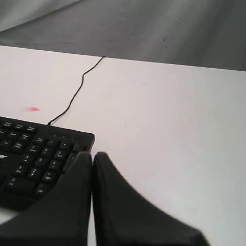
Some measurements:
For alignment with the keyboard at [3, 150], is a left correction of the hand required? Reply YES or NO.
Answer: YES
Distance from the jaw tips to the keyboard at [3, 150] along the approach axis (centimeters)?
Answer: about 20.4 cm
